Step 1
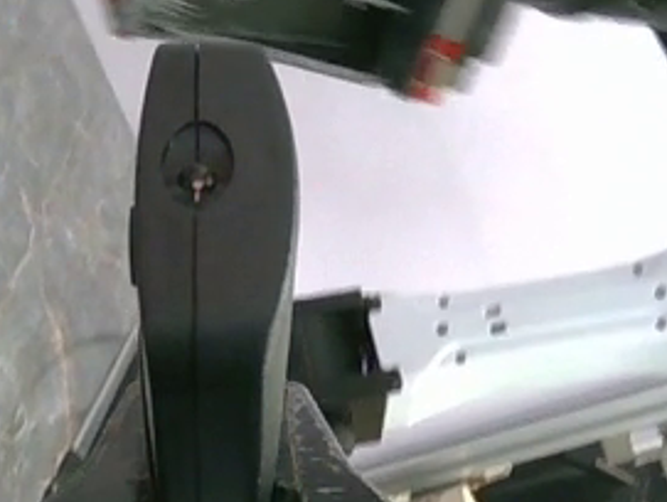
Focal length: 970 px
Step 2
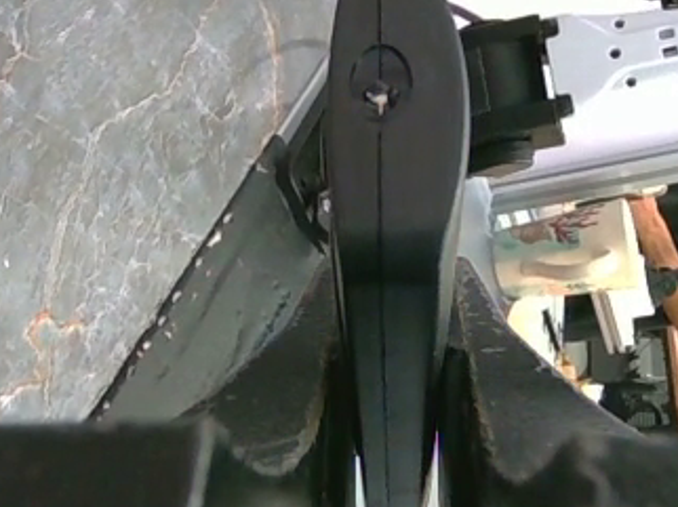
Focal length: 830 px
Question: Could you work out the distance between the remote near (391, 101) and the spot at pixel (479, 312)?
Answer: around 0.044 m

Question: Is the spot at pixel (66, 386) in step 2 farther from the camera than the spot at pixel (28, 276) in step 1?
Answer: no

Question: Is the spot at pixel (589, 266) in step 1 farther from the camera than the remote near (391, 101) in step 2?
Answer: yes

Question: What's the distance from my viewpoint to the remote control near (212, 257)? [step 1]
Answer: around 0.077 m

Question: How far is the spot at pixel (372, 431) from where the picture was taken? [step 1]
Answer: around 0.514 m

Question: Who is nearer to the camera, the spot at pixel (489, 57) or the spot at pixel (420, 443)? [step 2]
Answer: the spot at pixel (420, 443)

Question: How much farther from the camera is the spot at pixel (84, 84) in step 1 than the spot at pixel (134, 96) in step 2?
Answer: 0.327 m

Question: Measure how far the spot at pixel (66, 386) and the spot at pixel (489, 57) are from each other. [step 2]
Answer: around 0.284 m

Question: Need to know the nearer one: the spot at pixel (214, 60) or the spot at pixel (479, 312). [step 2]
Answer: the spot at pixel (479, 312)

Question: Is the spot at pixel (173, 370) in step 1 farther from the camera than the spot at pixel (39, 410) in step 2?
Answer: no

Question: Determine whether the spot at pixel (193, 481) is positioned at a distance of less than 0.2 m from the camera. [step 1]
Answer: yes

